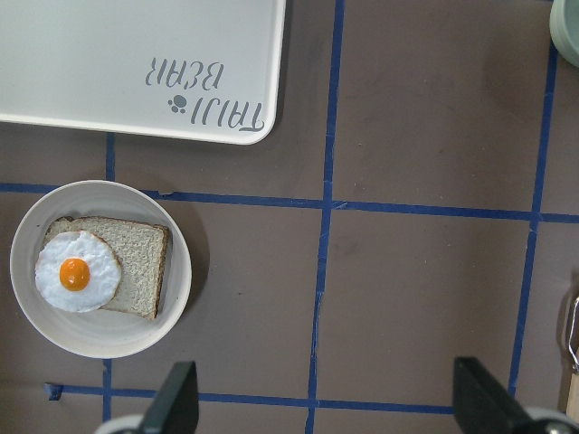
(1) The bread closer than 200 mm to the fingertips?
(1) Yes
(2) No
Solution: (2)
